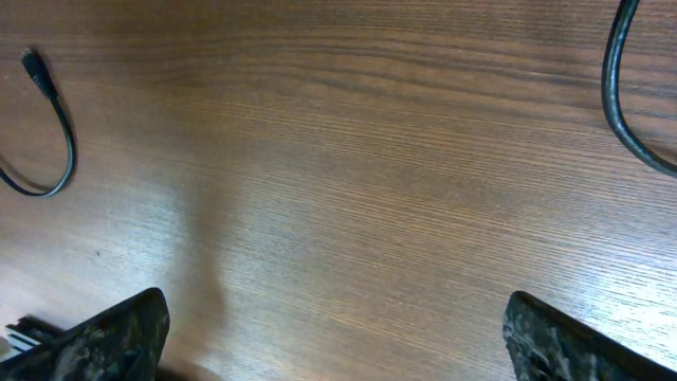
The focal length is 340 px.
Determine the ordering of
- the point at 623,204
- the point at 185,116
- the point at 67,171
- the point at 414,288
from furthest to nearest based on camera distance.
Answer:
the point at 67,171, the point at 185,116, the point at 414,288, the point at 623,204

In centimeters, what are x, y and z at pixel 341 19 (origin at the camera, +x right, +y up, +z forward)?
(0.3, 10.3, 20.7)

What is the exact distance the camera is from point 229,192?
0.897 feet

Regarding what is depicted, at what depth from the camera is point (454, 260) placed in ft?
0.732

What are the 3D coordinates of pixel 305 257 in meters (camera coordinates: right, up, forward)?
(-0.023, -0.053, 0.265)

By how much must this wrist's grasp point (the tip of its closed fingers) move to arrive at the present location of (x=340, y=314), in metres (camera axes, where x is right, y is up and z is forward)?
(0.004, -0.063, 0.173)

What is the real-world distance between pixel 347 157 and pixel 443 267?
0.097 metres

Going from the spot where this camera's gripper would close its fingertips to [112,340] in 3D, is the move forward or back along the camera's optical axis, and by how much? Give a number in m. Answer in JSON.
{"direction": "back", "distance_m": 0.022}

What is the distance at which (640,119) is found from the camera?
0.556ft

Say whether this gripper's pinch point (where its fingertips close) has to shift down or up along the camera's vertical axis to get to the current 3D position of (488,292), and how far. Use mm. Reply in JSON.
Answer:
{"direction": "down", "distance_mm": 32}

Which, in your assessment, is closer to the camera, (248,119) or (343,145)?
(343,145)

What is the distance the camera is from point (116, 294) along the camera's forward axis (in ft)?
1.202

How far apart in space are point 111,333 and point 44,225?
0.414 meters

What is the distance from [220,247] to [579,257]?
0.846 feet

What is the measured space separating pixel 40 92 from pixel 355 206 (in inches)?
12.64

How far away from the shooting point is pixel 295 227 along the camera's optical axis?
0.853 ft

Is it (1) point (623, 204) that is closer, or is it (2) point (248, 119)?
(1) point (623, 204)

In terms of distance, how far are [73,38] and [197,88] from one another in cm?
13.3

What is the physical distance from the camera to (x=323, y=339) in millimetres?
281

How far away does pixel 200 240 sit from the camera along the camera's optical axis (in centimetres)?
30.0

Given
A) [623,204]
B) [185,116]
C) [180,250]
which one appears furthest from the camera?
[180,250]

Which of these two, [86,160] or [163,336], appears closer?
[163,336]

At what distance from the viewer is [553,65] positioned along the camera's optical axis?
176 mm

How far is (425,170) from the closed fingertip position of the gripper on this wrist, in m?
0.140

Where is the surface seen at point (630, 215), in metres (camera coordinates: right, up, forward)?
(0.158, -0.014, 0.182)

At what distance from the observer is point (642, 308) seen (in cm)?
19.2

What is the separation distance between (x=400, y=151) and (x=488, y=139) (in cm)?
5.1
